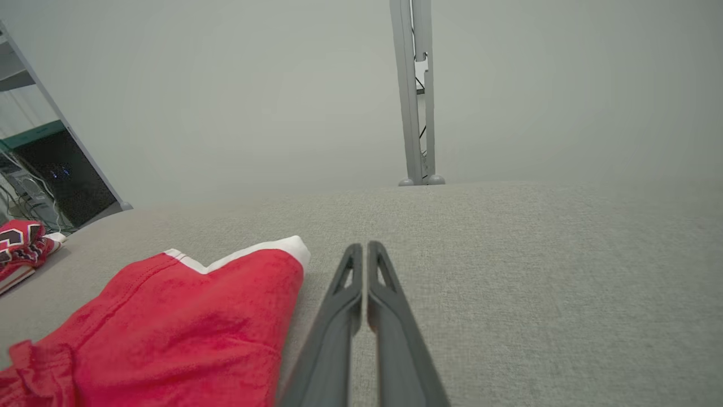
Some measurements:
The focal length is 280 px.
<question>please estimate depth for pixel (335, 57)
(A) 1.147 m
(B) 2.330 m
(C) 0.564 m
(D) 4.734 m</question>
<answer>(C) 0.564 m</answer>
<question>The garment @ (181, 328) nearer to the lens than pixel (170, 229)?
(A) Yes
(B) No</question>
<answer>(A) Yes</answer>
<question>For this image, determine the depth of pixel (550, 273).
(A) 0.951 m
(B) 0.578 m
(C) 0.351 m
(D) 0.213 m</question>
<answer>(D) 0.213 m</answer>
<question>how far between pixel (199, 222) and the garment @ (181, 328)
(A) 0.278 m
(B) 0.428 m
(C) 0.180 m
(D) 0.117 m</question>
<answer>(A) 0.278 m</answer>
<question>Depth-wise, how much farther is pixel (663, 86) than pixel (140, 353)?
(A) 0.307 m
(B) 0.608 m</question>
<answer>(A) 0.307 m</answer>
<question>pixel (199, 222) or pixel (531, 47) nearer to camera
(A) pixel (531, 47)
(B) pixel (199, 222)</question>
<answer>(B) pixel (199, 222)</answer>
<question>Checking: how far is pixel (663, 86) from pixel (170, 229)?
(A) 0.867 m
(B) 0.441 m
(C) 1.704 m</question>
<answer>(A) 0.867 m</answer>
